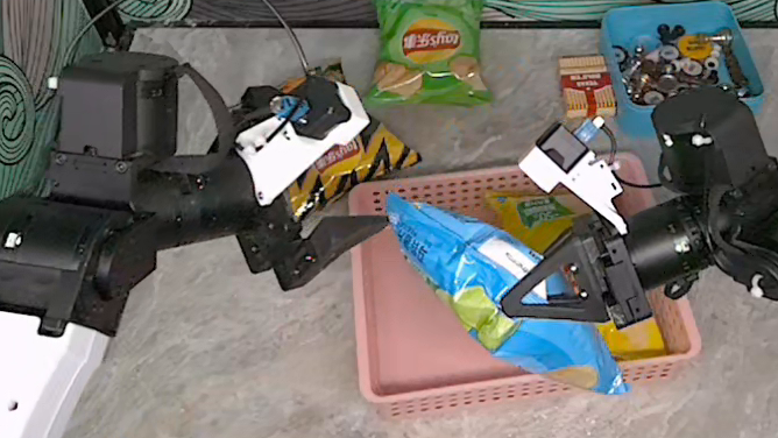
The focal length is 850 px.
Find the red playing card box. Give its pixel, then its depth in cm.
(588, 92), 113.5 cm
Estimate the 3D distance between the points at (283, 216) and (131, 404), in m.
0.459
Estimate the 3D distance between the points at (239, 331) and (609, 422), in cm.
41.1
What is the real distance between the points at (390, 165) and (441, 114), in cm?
13.4
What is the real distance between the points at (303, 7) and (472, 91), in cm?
30.5
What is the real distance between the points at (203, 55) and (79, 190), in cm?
73.9
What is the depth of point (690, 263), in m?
0.616
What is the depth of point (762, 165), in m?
0.590
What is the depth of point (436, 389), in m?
0.817
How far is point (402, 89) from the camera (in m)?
1.098
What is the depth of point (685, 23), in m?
1.219
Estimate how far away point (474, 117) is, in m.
1.132
